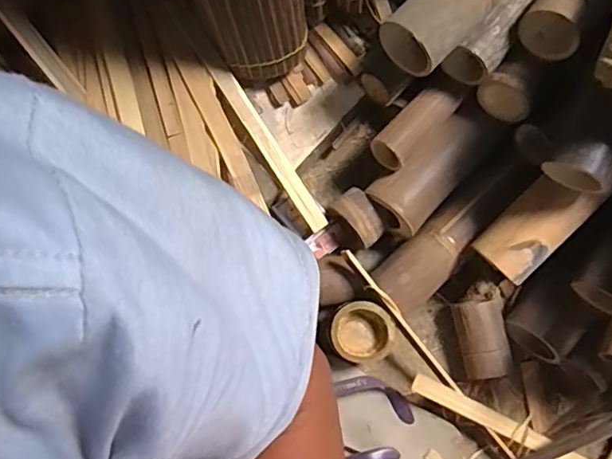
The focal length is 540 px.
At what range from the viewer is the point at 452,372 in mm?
708

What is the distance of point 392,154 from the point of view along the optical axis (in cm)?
65.2

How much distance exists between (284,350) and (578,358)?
53.7 centimetres

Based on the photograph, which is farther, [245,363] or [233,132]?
[233,132]

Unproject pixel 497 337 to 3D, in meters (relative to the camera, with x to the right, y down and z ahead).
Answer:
(0.231, 0.130, 0.661)

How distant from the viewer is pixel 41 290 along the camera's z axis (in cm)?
10.1

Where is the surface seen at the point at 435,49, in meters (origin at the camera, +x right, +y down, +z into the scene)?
(0.134, -0.187, 0.559)

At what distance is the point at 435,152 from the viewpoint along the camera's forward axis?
2.196ft

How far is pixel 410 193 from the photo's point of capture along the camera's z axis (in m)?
0.66

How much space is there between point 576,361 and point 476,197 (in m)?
0.23

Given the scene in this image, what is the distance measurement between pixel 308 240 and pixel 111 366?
575 mm

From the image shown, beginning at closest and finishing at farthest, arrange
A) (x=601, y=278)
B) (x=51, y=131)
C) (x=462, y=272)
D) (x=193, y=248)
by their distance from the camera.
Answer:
(x=51, y=131) → (x=193, y=248) → (x=601, y=278) → (x=462, y=272)

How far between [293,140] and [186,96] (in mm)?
143

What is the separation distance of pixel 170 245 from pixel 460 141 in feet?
1.88

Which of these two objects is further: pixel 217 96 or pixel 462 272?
pixel 462 272

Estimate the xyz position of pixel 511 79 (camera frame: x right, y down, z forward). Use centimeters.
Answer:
(23.5, -17.2, 62.1)

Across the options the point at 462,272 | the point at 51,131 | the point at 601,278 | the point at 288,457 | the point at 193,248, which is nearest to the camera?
the point at 51,131

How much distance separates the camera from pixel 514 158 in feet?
2.23

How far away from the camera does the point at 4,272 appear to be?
0.318ft

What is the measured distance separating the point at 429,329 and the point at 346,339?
12.4 centimetres

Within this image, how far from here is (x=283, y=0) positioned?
56.2cm

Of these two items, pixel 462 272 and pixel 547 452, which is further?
pixel 462 272

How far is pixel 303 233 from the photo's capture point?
2.285ft
